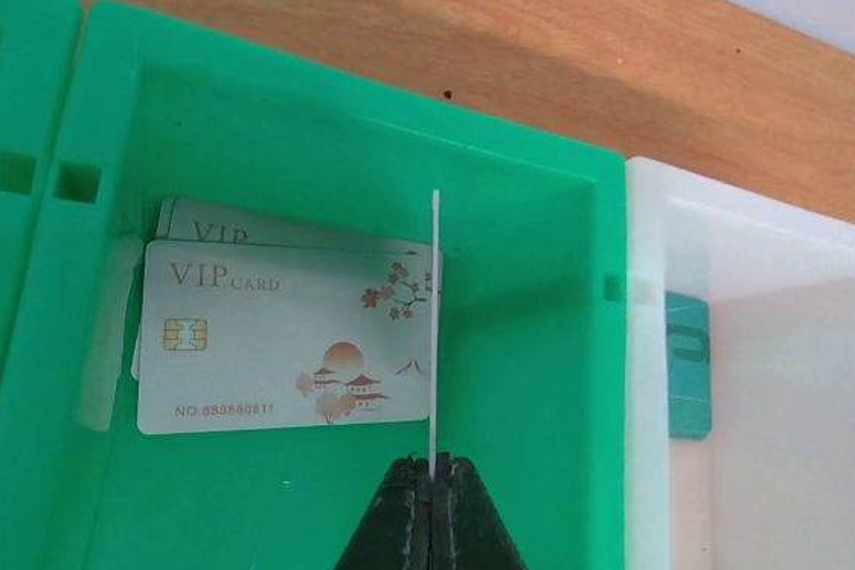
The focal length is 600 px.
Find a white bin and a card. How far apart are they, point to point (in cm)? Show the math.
White bin: pixel (773, 529), depth: about 21.3 cm
Card: pixel (265, 337), depth: about 17.7 cm
Gap in the image plane: about 18.7 cm
Depth gap = 21.3 - 17.7 = 3.6 cm
Total distance = sqrt(gap in the image plane^2 + depth gap^2) = sqrt(18.7^2 + 3.6^2) = 19.0 cm
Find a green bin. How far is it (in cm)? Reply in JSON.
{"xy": [116, 537], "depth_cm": 15.6}
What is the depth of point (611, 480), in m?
0.130
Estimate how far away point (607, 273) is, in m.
0.140
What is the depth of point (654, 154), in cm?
26.2
